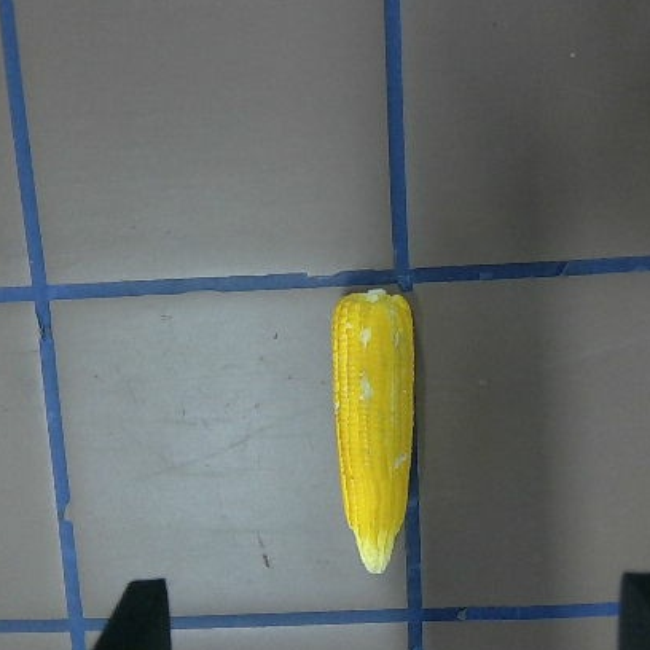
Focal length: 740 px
approach-axis distance from the gripper tips to the corn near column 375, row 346:
27 centimeters
